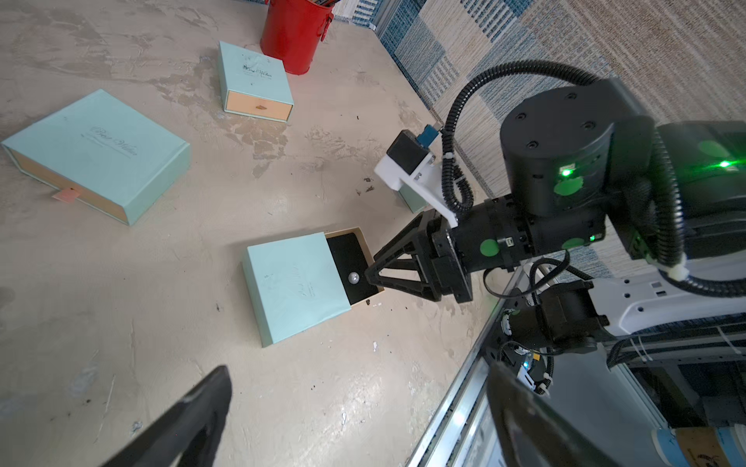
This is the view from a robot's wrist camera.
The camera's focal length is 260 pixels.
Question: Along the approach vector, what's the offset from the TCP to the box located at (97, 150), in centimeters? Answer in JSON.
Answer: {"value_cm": 16.4}

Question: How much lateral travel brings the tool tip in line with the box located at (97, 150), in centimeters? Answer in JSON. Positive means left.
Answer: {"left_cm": 22.5}

